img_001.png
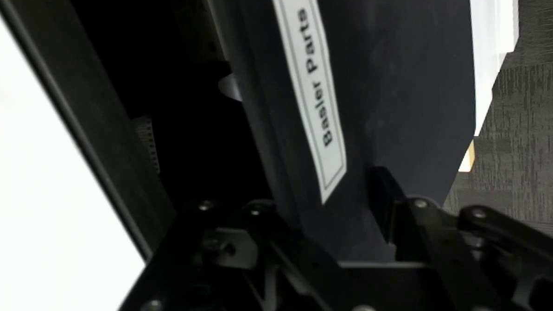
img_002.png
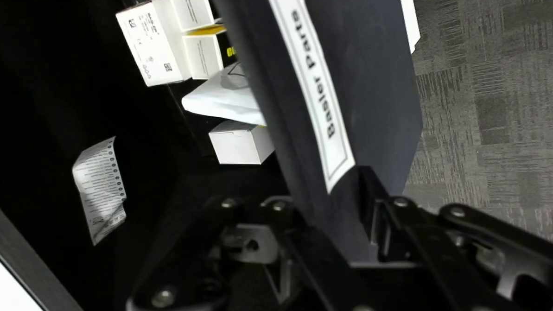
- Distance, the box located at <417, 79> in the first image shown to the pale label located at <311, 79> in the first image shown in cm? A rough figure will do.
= 13
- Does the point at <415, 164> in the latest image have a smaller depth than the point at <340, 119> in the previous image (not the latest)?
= No.
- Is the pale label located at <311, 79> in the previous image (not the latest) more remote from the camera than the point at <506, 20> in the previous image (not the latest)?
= No.
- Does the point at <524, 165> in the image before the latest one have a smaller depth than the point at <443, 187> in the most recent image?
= Yes.
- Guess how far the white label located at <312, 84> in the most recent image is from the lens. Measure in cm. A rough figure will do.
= 13
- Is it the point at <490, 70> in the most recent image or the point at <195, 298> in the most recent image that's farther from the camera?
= point at <490, 70> in the most recent image
